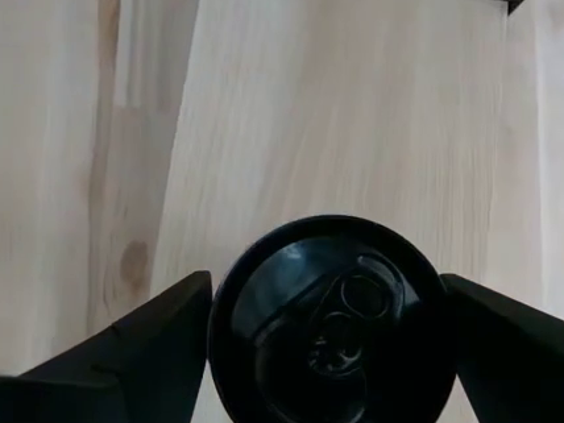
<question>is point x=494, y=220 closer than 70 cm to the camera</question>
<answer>yes</answer>
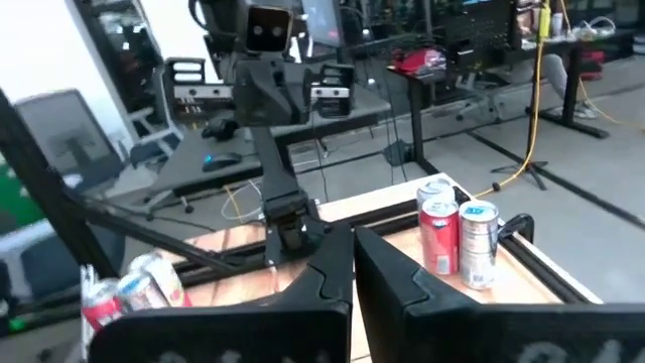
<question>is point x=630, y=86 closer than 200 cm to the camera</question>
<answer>no</answer>
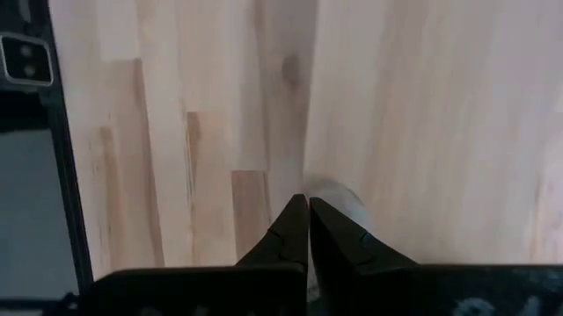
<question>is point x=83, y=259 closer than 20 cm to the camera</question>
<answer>no</answer>
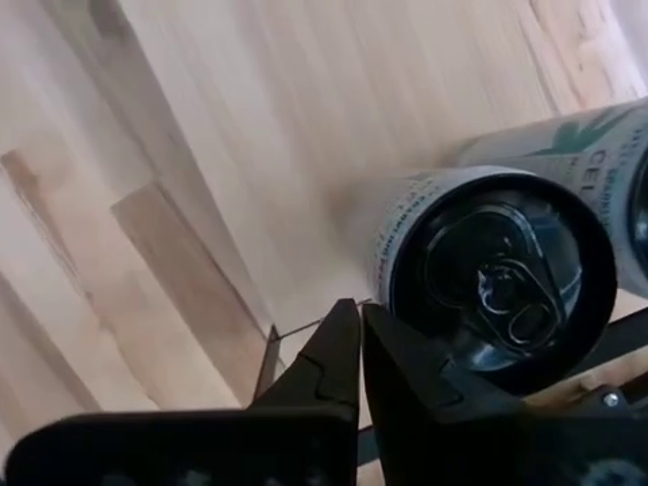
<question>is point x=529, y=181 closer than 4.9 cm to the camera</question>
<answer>no</answer>
